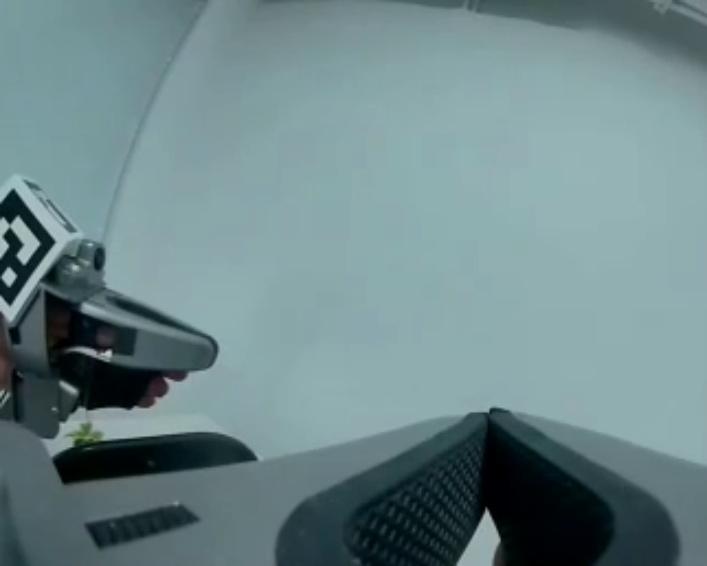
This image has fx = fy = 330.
### how far away is the point at column 295, row 352 from the camera in this shot
1.29 m

### How far is the point at column 571, row 222 from where the picture was taken?
1.03 m

### Tell me the depth offset from the point at column 629, row 347 to the point at column 413, row 34.
0.38 m

### Check whether the distance from the camera to the point at column 396, row 112 is below 0.6 m. Reply YES or NO.
NO

### Report the depth value at the point at column 319, row 66.
1.41 m

### What's the distance from my viewpoint to the point at column 413, row 159?
1.23 m

